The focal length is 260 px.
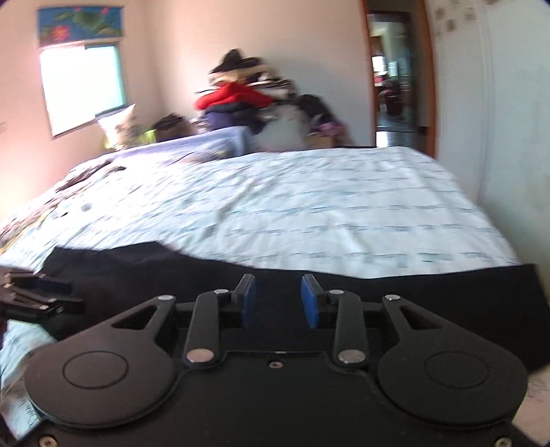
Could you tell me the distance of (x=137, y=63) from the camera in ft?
8.17

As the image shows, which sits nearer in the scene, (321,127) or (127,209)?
(127,209)

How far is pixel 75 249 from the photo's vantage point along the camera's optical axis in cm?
43.1

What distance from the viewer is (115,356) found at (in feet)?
0.15

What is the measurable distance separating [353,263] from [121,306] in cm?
28.8

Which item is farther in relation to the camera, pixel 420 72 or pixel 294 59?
pixel 420 72

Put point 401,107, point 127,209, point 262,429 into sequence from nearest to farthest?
point 262,429 < point 127,209 < point 401,107

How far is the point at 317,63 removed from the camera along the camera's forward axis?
2.25 metres

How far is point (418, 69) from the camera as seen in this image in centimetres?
305.3

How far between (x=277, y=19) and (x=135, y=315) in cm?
298.4

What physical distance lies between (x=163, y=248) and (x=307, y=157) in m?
0.49

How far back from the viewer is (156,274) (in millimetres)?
312

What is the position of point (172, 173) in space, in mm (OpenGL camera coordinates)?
(-357, 167, -808)

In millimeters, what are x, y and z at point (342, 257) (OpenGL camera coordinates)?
(80, -43, -306)

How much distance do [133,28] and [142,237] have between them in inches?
140.91

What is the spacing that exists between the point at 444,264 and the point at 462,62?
1.08 meters

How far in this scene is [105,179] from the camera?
37.91 inches

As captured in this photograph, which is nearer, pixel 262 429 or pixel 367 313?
pixel 262 429

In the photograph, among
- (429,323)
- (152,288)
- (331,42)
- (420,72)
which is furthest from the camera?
(420,72)

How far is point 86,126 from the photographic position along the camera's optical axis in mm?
1986

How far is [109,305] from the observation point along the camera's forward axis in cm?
26.7

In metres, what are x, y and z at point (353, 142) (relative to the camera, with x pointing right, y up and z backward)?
(0.812, 0.846, -2.556)

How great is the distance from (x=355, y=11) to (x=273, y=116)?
4.799 ft
